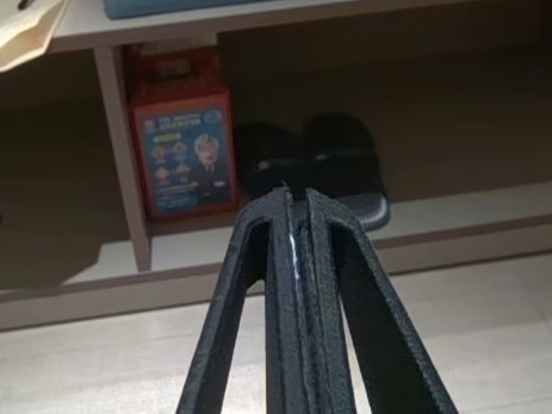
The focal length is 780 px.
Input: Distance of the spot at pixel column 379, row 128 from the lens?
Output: It's about 51.7 inches away.
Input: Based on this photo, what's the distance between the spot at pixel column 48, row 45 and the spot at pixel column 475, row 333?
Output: About 25.7 inches.
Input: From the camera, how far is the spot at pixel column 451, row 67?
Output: It's 57.2 inches away.
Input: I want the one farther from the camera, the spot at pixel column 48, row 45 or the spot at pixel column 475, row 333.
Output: The spot at pixel column 475, row 333 is the more distant one.
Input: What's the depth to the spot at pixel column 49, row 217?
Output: 45.4 inches, roughly.
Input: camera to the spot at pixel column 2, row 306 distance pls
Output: Looks like 41.1 inches.
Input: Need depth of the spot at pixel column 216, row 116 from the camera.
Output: Around 41.7 inches.
